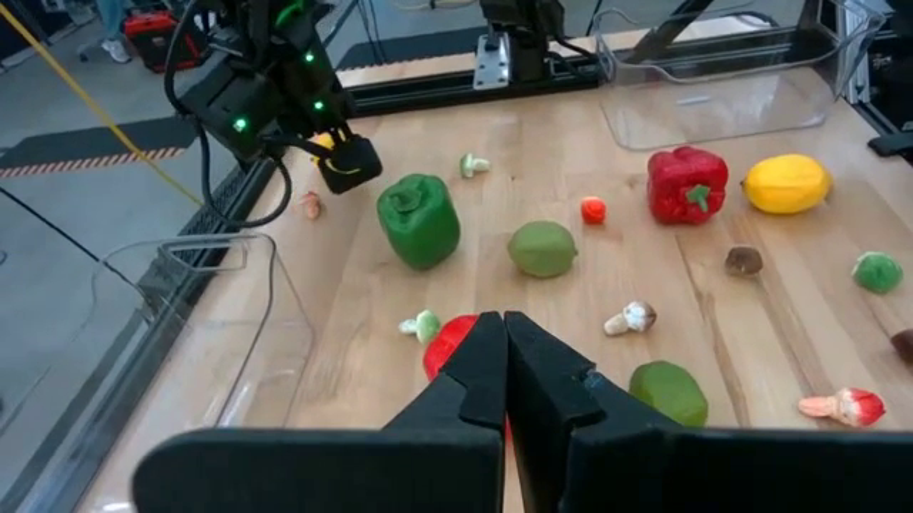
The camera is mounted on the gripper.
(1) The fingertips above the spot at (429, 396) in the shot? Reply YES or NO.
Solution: YES
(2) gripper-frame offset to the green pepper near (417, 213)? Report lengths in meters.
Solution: 0.050 to the left, then 0.047 down, then 0.314 forward
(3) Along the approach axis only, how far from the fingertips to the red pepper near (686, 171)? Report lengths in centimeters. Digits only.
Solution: 32.2
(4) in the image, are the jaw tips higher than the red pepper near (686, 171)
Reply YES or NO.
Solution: NO
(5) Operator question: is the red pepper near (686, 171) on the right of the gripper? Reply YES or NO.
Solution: YES
